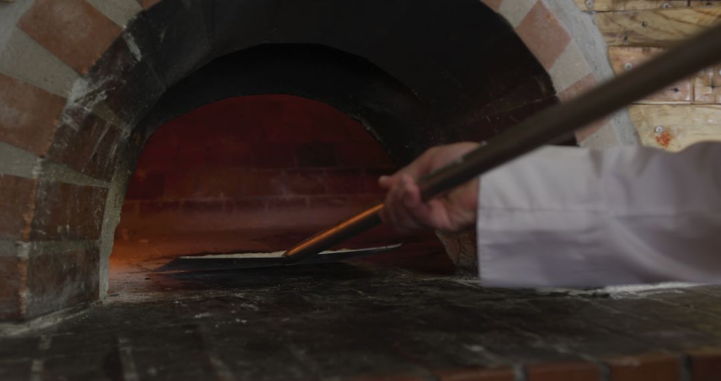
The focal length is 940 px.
proximity winner the red brick seen at (68, 211) vs the spot at pixel (368, 15): red brick seen at (68, 211)
Euclidean distance the red brick seen at (68, 211) to the spot at pixel (368, 15) (m): 0.72
farther target (the spot at pixel (493, 121), the spot at pixel (491, 183)): spot at pixel (493, 121)
the spot at pixel (153, 19) depth estimate (m): 1.62
